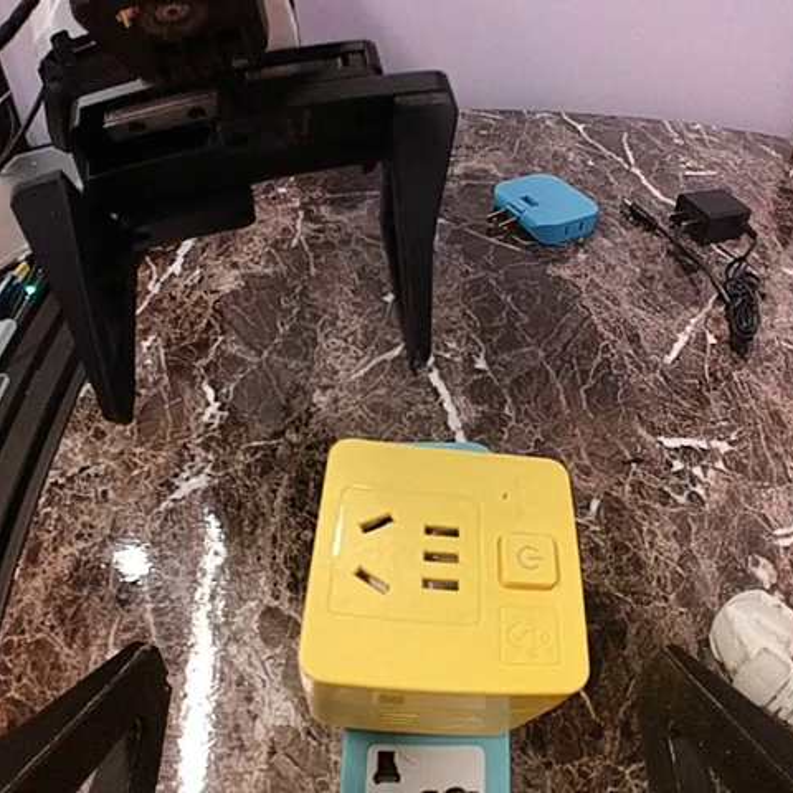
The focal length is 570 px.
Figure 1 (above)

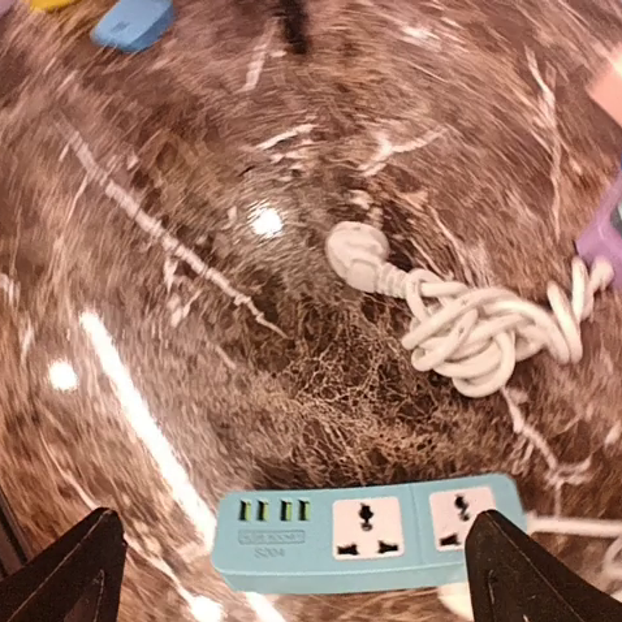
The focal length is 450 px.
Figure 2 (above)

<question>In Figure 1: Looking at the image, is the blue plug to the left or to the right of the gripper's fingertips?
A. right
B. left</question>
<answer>A. right</answer>
